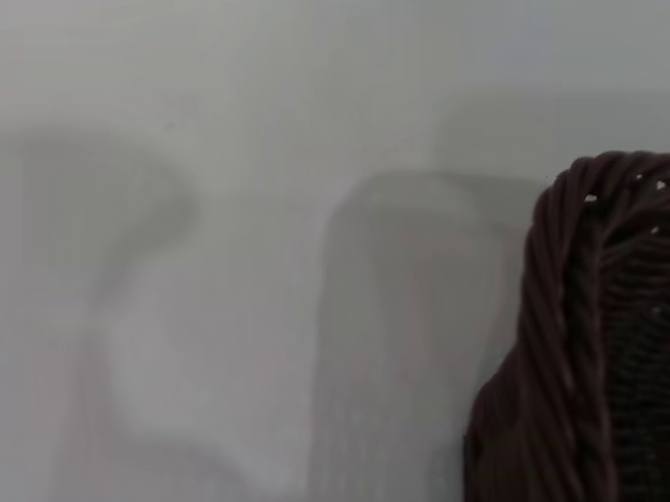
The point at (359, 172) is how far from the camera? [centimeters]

32.1 centimeters.

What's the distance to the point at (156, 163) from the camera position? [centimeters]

30.4 centimeters.

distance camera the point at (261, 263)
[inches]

11.8 inches.

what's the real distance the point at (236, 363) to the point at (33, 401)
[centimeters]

6.4 centimeters.

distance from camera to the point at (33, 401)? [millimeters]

266 millimeters.

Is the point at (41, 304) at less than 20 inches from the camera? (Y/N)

Y.

